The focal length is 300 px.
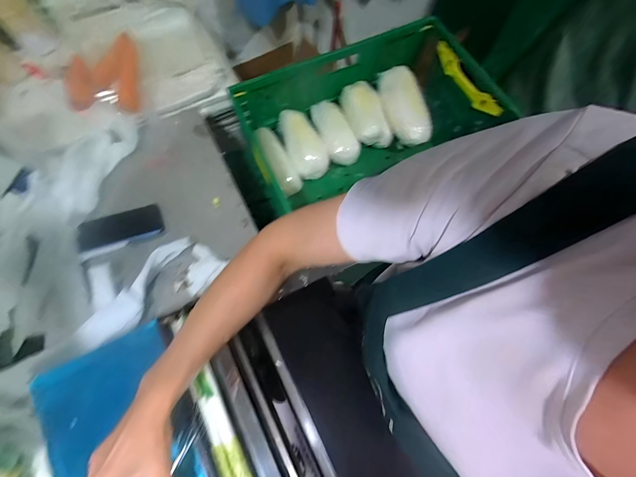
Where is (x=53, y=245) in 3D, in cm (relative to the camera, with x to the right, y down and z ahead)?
(-51.3, 1.4, 57.3)

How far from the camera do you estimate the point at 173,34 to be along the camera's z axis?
0.736m

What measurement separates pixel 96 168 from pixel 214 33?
2.156ft

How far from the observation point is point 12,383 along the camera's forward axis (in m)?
0.447

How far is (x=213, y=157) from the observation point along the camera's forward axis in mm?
685

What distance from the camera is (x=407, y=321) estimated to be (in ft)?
0.847

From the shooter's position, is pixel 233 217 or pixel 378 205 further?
pixel 233 217

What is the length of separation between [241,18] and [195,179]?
64.8 cm

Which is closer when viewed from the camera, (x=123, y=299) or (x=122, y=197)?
(x=123, y=299)

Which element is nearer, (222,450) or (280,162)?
(222,450)

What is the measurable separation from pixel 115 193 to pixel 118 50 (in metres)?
0.342

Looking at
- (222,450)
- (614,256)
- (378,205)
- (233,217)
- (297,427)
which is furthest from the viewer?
(233,217)

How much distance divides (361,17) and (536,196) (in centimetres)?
139.0

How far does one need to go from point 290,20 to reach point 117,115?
69.0cm

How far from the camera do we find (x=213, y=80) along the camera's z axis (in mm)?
746

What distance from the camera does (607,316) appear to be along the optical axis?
0.490ft

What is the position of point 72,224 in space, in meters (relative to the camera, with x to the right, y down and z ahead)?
(-0.492, -0.028, 0.593)

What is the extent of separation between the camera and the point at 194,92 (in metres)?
0.744

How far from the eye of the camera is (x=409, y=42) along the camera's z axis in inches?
30.84

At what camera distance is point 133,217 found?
62.4 cm

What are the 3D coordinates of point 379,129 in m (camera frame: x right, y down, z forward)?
(0.167, -0.297, 0.807)

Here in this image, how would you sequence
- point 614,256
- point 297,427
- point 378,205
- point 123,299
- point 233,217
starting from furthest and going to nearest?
point 233,217, point 123,299, point 297,427, point 378,205, point 614,256

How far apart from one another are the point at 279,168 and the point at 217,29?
0.601 meters
